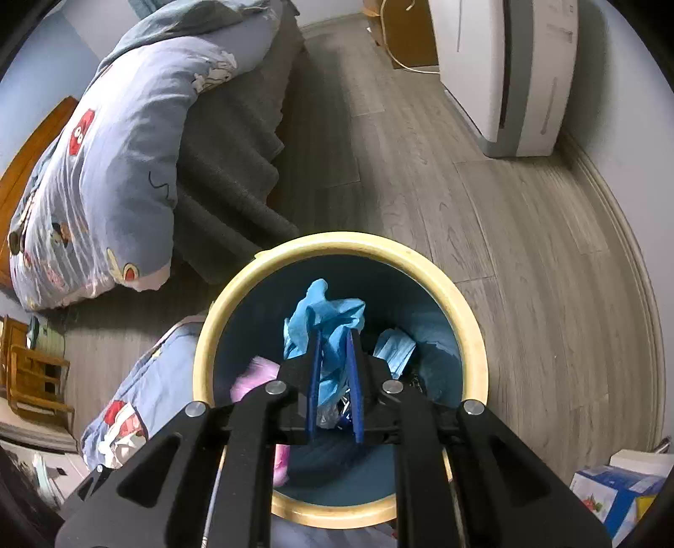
**Question:** Looking at this photo, is the spot at pixel <185, 157> farther from the camera than the spot at pixel <456, 76>? True or false?
**Answer:** false

**Question:** Looking at this photo, is the spot at pixel <435, 408> farther from the camera than the spot at pixel <418, 369>? True or false?
**Answer:** false

**Question:** Looking at this photo, is the spot at pixel <426, 77> farther from the camera than the spot at pixel <483, 345>? True or false?
**Answer:** true

**Question:** How much distance lies between the spot at pixel <426, 77> and the spot at pixel <185, 157>, point to point? [millimetres]
**Answer:** approximately 957mm

**Question:** Say the depth of the spot at pixel <381, 342>. [millimetres]
**Answer:** approximately 383mm

**Question:** How far apart are the spot at pixel <456, 76> and the spot at pixel <435, 408> in real space, point to point? [millimetres]
**Answer:** approximately 798mm

**Question:** I need the actual distance from the spot at pixel <483, 345> to the spot at pixel <418, 369>, not the on-screen one. [millimetres]
**Answer:** approximately 223mm

